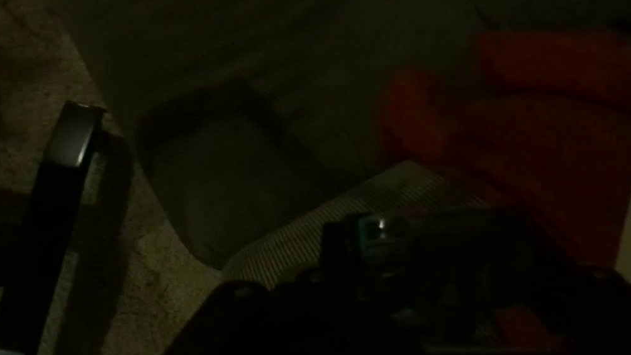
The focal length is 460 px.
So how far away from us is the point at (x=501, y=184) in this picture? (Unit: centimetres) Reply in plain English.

That's 39.4 cm.

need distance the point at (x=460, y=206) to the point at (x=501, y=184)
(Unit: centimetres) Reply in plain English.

Just about 4.1 cm.

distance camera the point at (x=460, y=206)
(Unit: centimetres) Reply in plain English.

I'd estimate 41.3 cm.

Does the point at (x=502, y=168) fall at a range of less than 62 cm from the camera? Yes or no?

Yes

